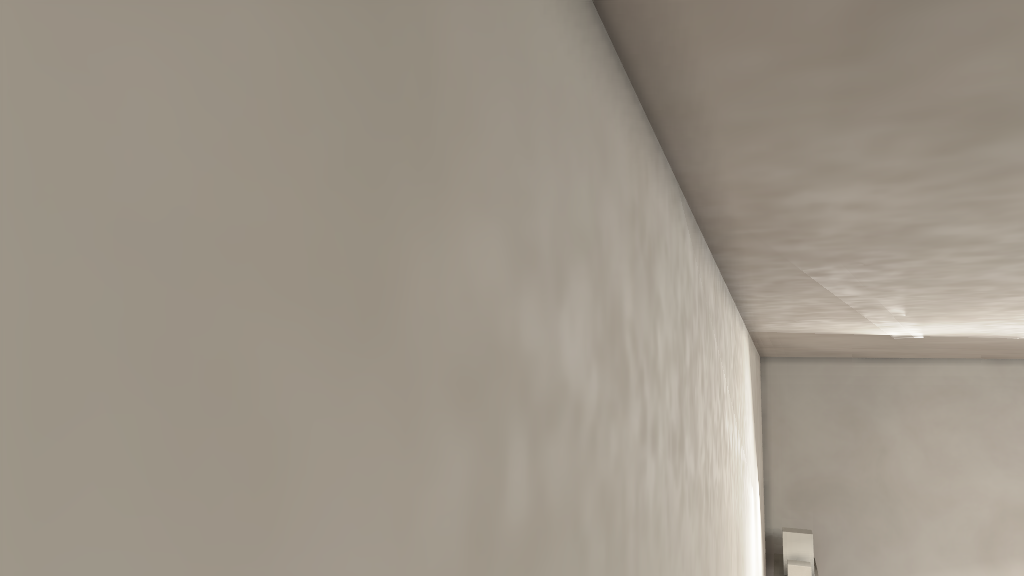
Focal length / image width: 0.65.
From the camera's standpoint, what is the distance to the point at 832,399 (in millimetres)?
3289

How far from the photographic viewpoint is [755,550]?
2008mm

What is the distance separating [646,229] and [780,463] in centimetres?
331.1

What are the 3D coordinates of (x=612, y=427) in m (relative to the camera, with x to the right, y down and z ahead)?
(0.046, 0.064, 0.308)

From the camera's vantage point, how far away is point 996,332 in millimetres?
1801

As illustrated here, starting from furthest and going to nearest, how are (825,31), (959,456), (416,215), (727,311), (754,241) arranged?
(959,456)
(727,311)
(754,241)
(825,31)
(416,215)

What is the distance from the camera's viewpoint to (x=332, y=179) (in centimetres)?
11.6

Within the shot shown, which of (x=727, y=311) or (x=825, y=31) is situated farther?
(x=727, y=311)

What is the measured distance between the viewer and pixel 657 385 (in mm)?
429

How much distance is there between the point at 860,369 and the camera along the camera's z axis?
3.26m

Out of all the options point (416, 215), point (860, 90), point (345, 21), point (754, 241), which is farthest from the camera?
point (754, 241)

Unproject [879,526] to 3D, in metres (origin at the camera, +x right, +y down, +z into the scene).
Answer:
(1.726, 1.120, 3.143)

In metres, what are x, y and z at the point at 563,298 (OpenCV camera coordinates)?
(0.019, 0.004, 0.242)

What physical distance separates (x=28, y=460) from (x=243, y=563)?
0.118ft

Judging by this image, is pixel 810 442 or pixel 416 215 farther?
pixel 810 442

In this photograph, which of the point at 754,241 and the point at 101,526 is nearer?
the point at 101,526

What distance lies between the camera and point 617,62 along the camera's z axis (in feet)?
1.12

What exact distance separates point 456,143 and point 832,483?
11.769 feet

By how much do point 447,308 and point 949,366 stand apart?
363.8 centimetres

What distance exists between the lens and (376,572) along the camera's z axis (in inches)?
4.93

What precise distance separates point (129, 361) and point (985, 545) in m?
3.80

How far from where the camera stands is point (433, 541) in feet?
0.48

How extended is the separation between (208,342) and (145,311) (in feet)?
0.04
